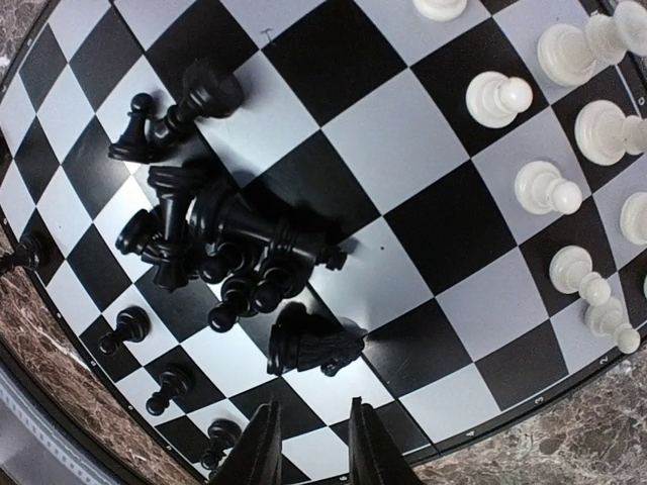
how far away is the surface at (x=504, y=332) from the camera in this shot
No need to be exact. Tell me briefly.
Maybe 104mm.

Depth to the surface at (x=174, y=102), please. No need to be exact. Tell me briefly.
About 104mm from the camera.

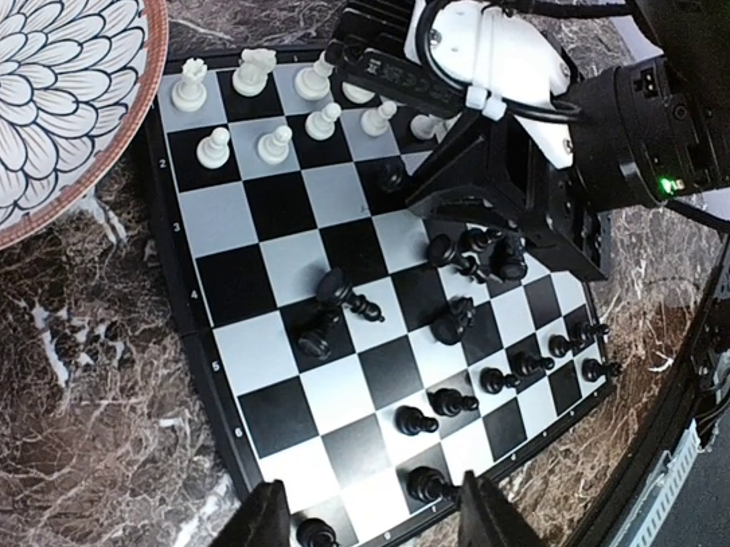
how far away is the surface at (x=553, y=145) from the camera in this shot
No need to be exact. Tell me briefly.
Maybe 150mm.

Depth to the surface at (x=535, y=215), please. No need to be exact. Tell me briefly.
About 153mm from the camera.

